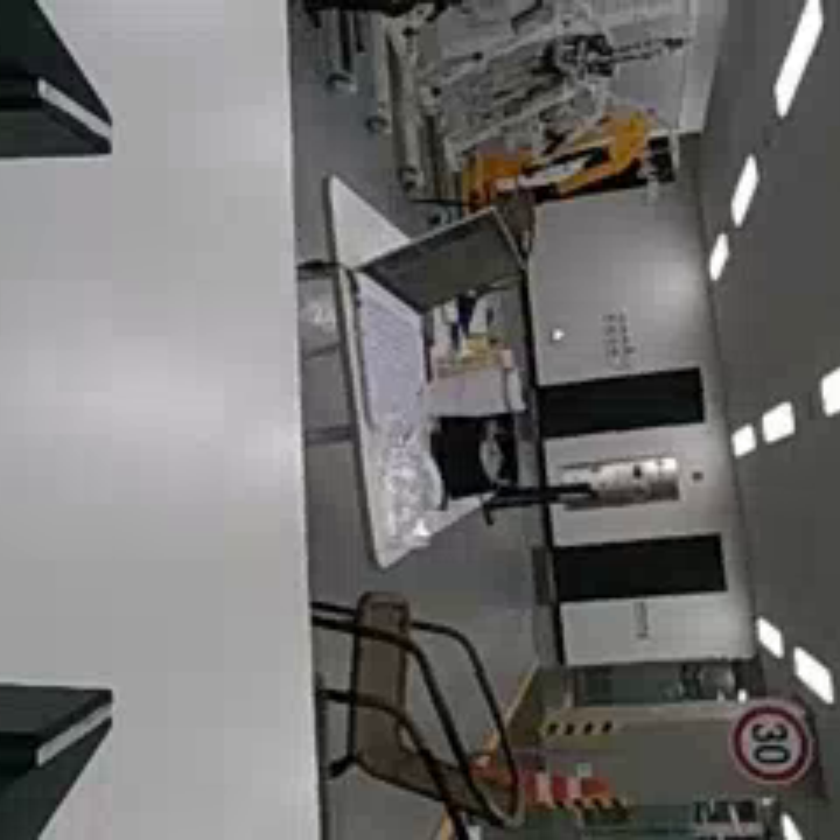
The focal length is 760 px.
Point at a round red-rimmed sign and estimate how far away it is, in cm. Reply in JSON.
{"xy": [768, 733], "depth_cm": 435.1}
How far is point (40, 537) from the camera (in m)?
0.349
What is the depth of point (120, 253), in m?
0.432
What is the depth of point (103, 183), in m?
0.422
